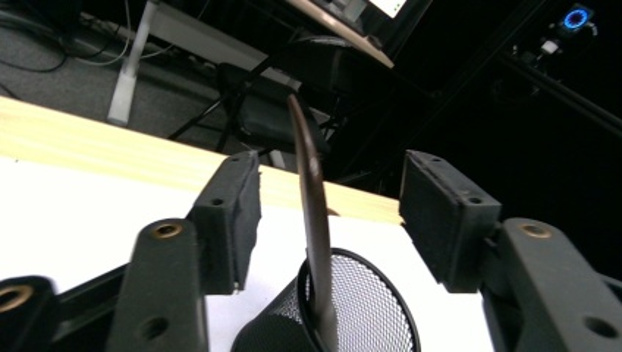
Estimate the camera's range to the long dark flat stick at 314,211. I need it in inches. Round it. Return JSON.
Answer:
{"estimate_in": 4}
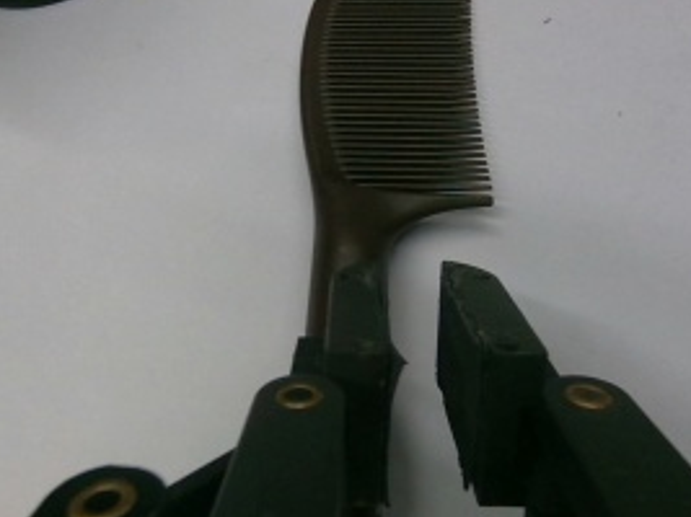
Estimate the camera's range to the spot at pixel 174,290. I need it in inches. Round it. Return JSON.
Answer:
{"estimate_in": 6}
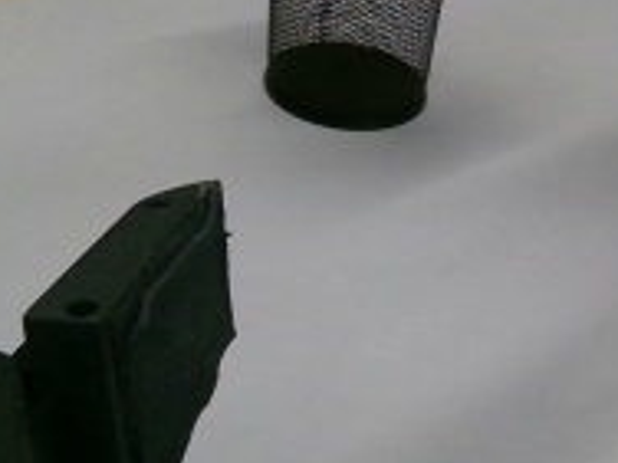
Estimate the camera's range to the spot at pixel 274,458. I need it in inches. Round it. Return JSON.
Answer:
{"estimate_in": 8}
